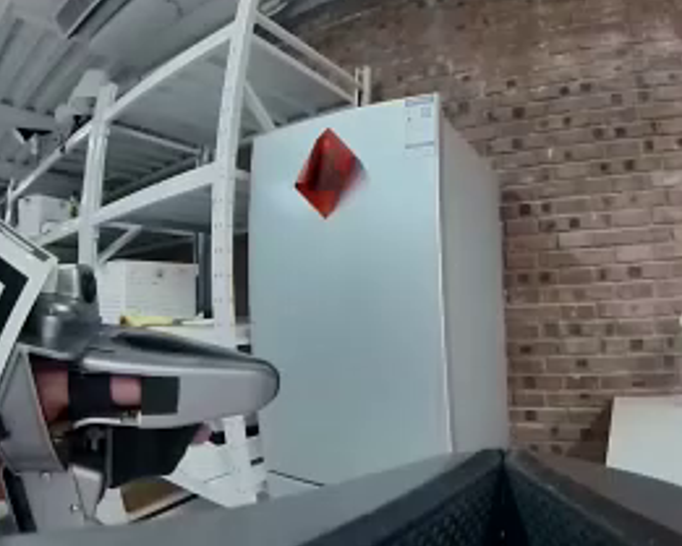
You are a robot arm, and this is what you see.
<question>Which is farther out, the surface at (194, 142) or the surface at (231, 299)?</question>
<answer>the surface at (194, 142)</answer>
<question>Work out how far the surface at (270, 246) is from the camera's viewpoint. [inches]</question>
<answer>~39.6 in</answer>
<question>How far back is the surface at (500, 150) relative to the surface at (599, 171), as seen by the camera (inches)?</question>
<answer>~8.5 in</answer>
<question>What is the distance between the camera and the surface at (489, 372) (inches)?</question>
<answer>~39.4 in</answer>
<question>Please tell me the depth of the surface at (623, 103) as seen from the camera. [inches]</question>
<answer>~39.1 in</answer>
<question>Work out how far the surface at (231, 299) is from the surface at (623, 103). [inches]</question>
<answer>~51.4 in</answer>
